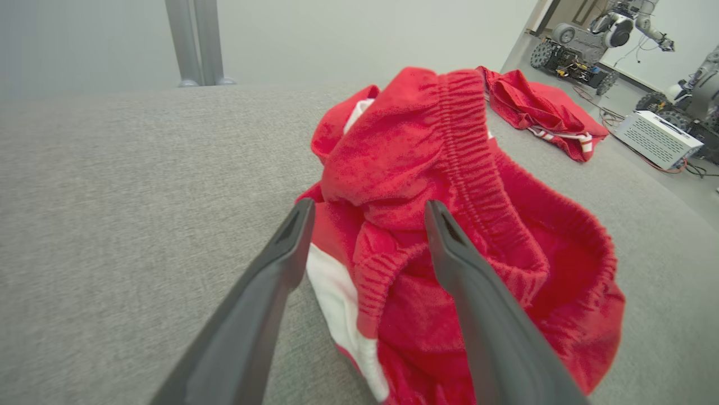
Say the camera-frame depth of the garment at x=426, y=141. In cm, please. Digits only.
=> 10.3
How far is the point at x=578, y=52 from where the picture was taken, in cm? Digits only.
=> 231.6
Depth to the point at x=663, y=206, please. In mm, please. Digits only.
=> 331
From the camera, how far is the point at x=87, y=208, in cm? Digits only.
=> 15.2
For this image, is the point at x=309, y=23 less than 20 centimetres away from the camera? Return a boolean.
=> false
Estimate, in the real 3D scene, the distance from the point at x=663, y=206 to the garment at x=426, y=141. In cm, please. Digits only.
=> 43.2
